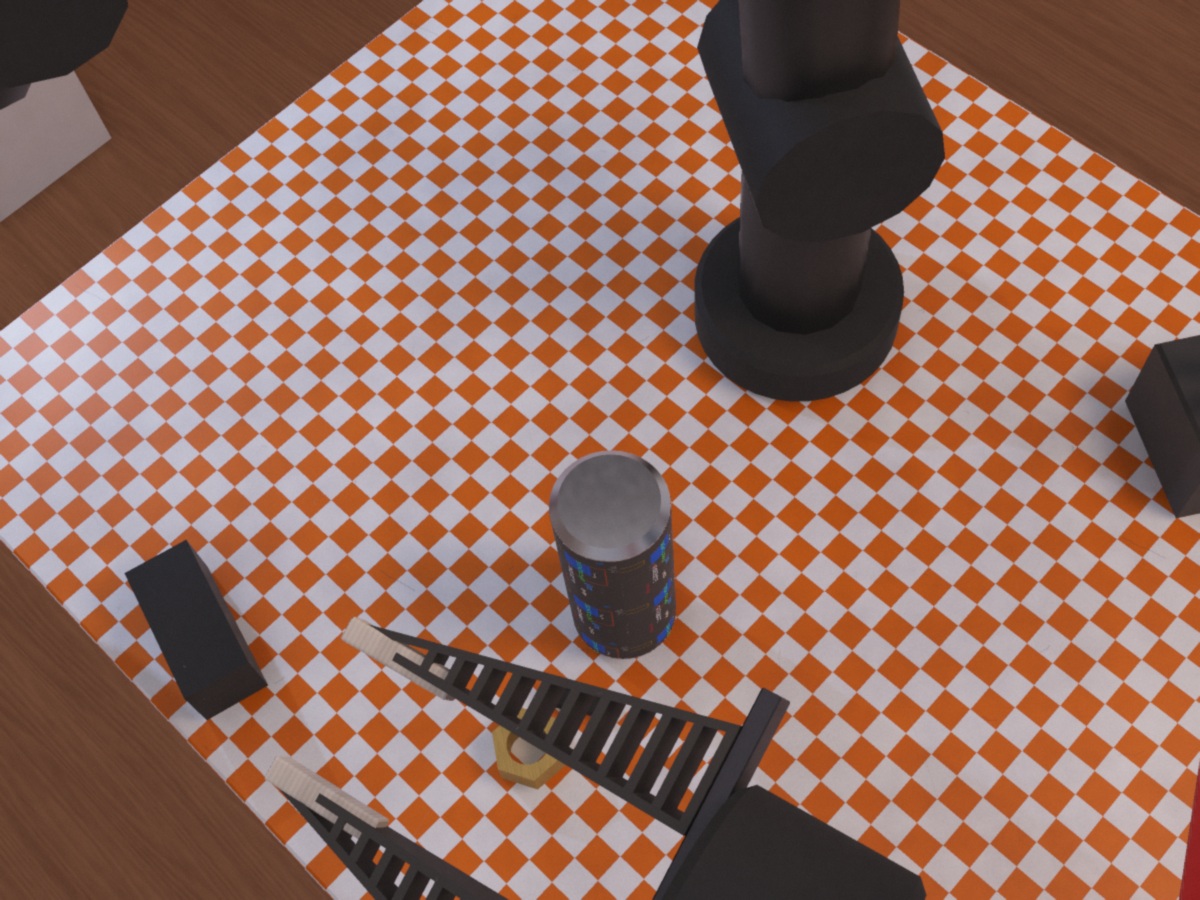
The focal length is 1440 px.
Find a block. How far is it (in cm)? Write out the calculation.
Pixel: (195, 630)
Edges: (157, 556), (232, 704)
Size in the image = √((232 - 157)² + (704 - 556)²) = 166 px
Real size ≈ 8.4 cm
Depth = focal length · real size / size in the image = 1440 · 8.4 / 166 = 72.9 cm
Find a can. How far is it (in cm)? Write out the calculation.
Pixel: (616, 552)
Edges: (559, 558), (672, 551)
Size in the image = √((672 - 559)² + (558 - 551)²) = 113 px
Real size ≈ 5.0 cm
Depth = focal length · real size / size in the image = 1440 · 5.0 / 113 = 63.7 cm
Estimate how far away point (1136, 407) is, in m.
0.762
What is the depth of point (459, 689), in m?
0.409
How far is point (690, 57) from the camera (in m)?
0.909
